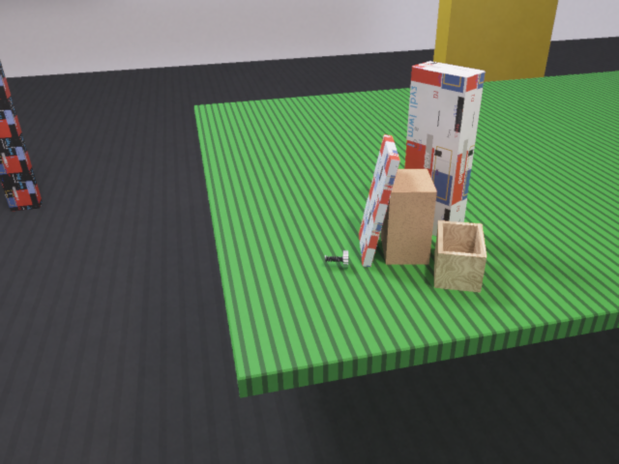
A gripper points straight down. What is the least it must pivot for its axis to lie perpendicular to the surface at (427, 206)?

90 deg.

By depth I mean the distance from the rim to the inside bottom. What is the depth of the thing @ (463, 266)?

4.8cm.

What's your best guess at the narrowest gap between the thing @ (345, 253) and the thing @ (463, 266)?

11.7cm.

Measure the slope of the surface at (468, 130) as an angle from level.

90 deg.

